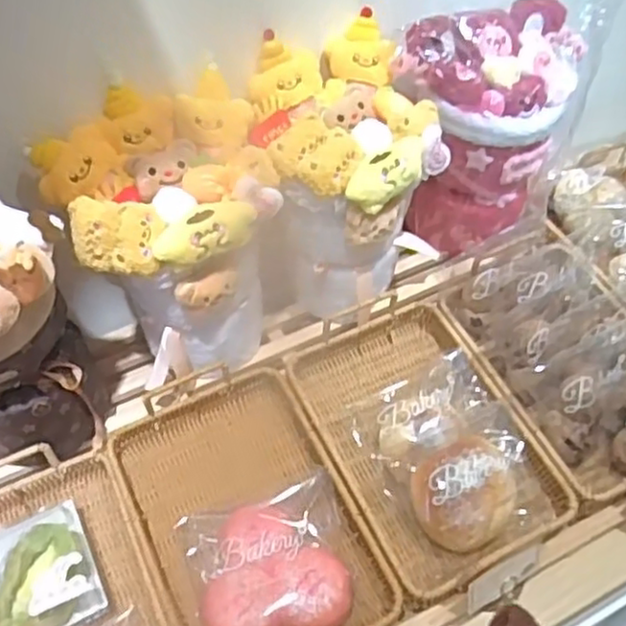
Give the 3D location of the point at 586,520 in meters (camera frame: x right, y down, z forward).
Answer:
(0.285, 0.216, 0.736)

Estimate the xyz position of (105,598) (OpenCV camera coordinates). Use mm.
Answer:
(-200, 276, 682)

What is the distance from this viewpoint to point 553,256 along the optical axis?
0.87 metres

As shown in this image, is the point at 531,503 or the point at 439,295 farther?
the point at 439,295

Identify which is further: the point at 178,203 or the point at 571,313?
the point at 571,313

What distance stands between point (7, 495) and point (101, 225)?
32.2 cm

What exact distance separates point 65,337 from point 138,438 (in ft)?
0.44

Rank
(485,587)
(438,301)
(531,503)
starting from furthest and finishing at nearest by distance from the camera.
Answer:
1. (438,301)
2. (531,503)
3. (485,587)

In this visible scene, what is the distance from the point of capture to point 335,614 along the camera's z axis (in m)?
0.65

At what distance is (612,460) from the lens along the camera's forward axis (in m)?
0.75

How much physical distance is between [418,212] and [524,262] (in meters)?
0.17

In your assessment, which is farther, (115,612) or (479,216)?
(479,216)

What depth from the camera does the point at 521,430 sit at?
75.6 cm

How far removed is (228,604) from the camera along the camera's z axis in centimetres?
64.2

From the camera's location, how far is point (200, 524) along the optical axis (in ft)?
2.40

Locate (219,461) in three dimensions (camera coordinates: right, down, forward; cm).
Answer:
(-10.3, 16.3, 77.4)

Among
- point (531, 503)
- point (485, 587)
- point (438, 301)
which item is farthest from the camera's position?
point (438, 301)

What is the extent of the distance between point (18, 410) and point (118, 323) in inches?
9.38

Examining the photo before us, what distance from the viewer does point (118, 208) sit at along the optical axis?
65.6cm

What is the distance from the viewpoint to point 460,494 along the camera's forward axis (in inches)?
26.41

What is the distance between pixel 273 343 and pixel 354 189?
0.25 m

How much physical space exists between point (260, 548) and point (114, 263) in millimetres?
303

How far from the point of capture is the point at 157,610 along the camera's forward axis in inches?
25.97
